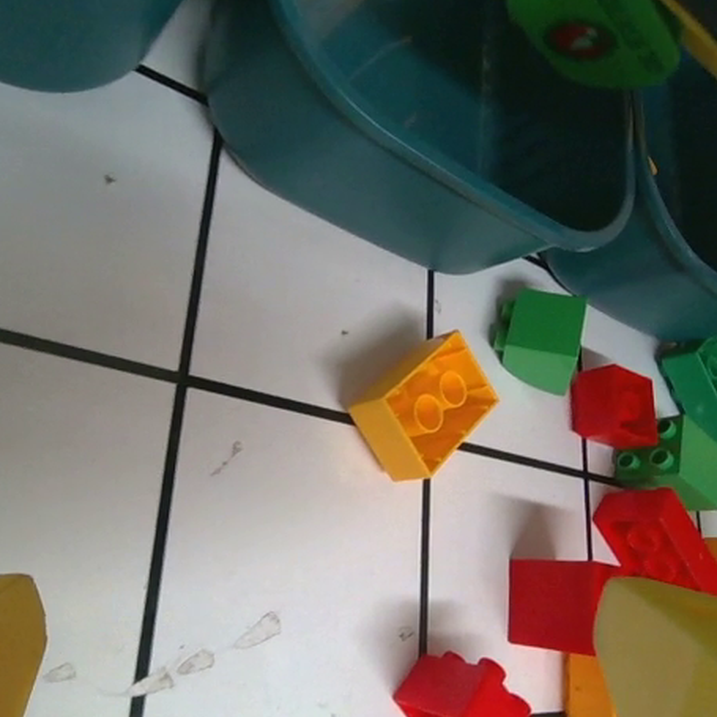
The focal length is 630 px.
**Question:** Tapping the yellow lego @ column 427, row 404 on its right side as the camera sees it: will that move the yellow lego @ column 427, row 404 away from the green block @ column 539, row 328?
**Answer:** Yes

**Question:** To separate the yellow lego @ column 427, row 404 from the green block @ column 539, row 328 by inserting the gripper between them, on which side of the green block @ column 539, row 328 does it enter in the image, right or left?
**Answer:** Left

